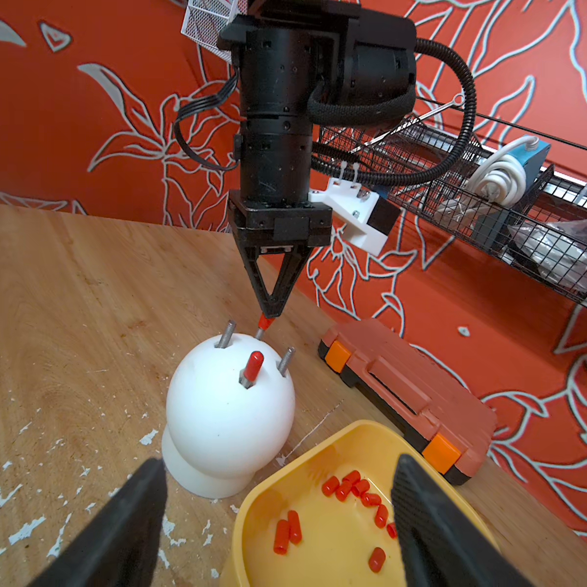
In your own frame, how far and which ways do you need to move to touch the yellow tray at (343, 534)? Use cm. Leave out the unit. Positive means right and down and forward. 6.0, 25.2, 12.1
